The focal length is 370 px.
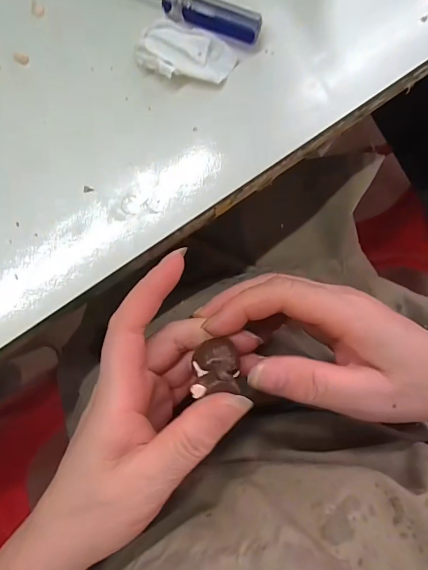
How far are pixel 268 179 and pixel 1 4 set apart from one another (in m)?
0.170

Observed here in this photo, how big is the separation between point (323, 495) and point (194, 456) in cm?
6.4

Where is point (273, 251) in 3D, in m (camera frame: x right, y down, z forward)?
(0.052, -0.030, 0.320)

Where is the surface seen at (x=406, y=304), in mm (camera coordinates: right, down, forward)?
(165, 17, 314)

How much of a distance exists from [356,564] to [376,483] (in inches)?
1.33

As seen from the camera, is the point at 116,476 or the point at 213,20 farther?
the point at 213,20

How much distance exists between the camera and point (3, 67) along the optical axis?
19.6cm

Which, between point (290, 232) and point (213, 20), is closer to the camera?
point (213, 20)

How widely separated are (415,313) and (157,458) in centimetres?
25.8

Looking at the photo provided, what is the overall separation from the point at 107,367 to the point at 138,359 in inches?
0.58

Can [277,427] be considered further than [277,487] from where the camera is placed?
Yes

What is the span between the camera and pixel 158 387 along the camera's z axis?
203 millimetres

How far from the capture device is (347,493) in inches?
6.64

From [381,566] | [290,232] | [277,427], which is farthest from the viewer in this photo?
[290,232]

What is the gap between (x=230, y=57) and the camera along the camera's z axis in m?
0.195

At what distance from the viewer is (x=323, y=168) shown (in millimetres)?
292

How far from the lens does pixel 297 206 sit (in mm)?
308

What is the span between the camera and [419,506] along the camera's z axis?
15.2 cm

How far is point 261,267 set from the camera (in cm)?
31.9

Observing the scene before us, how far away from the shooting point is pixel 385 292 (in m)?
0.307

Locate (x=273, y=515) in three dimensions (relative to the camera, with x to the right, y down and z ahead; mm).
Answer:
(27, 103, 165)

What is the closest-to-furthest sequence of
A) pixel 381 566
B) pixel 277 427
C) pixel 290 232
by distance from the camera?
pixel 381 566, pixel 277 427, pixel 290 232

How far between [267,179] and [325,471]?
0.157 metres
